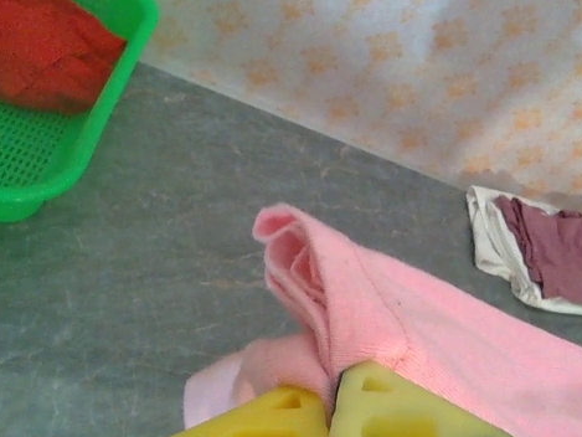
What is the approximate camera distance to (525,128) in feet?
2.60

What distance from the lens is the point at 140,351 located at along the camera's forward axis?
0.48m

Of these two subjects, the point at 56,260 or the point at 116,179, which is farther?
the point at 116,179

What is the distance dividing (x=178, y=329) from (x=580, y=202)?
83.0 cm

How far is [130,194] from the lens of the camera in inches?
22.42

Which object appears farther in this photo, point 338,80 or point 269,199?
point 338,80

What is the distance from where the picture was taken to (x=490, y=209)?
0.83 meters

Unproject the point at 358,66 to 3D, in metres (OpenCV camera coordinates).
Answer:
(0.100, -0.227, 0.718)

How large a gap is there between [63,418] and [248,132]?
42.9 cm

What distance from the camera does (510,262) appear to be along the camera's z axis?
77.4 cm

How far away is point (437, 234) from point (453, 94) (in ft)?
0.72

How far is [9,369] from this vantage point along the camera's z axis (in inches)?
16.86

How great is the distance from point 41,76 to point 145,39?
0.397ft

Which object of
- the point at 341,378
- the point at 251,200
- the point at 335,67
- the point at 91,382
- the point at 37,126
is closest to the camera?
the point at 341,378

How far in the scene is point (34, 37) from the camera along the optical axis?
54.6cm

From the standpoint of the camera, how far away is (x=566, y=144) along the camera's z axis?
0.81 m

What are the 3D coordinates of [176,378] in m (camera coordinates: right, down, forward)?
(-0.109, 0.154, 0.481)

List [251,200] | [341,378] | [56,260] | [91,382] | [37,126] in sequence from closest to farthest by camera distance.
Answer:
[341,378] → [91,382] → [56,260] → [37,126] → [251,200]

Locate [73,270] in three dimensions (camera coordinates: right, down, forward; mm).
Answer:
(-213, 51, 496)

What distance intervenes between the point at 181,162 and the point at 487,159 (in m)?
0.54

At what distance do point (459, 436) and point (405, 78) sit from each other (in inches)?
28.48

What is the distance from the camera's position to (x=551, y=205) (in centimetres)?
94.4
